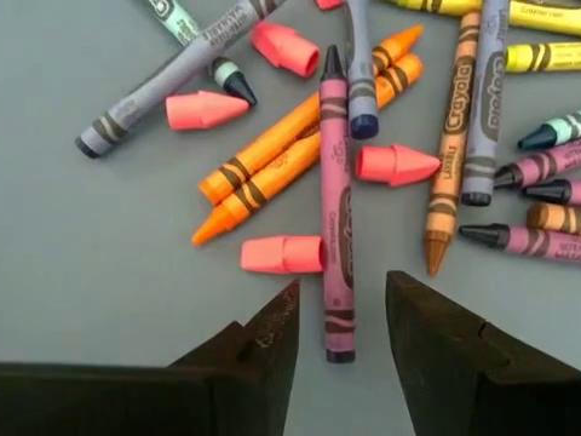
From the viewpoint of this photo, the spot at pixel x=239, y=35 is 123 mm away.
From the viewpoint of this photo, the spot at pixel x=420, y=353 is 79 mm away.
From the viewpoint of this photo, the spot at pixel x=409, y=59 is 126 mm away.
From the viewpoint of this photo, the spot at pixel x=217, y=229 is 116 mm away.
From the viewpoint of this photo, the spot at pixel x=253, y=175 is 119 mm away.
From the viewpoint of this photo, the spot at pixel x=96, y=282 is 118 mm away.
